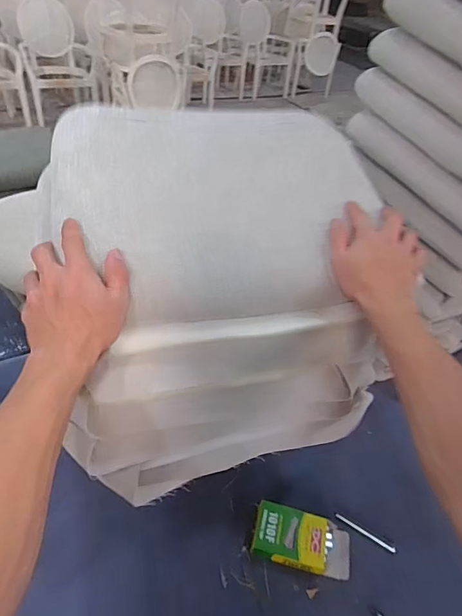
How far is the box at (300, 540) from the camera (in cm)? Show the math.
Edges: (254, 527), (350, 554)
Real span ≈ 15.9 cm
Span in the image = √((350 − 254)² + (554 − 527)²) = 100 px
Focal length ≈ 420 px
Depth = focal length × real span / span in the image = 420 × 15.9 / 100 = 66.8 cm
